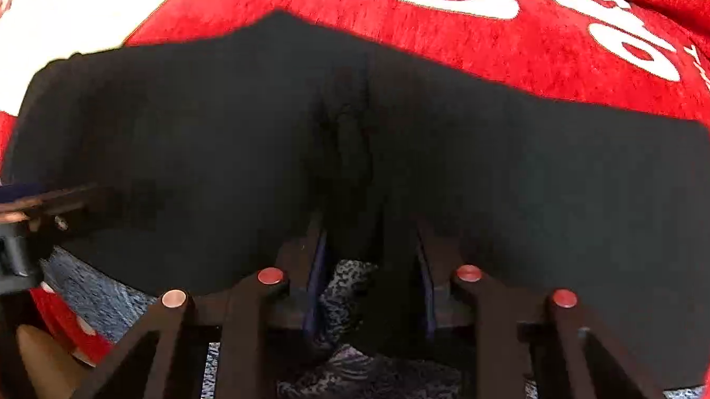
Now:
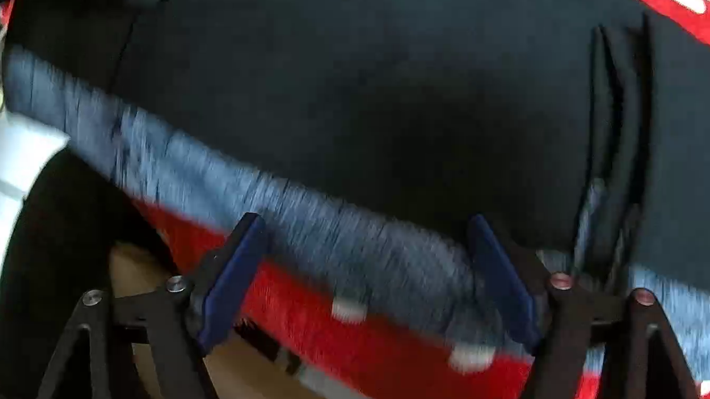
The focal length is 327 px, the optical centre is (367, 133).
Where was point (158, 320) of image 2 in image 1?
on the gripper
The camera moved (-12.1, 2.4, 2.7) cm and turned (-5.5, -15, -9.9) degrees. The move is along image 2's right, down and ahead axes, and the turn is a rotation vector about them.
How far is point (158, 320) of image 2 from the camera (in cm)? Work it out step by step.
Same point in image 1: it moves with the camera, so can't triangulate
Estimated depth ≈ 5.6 cm
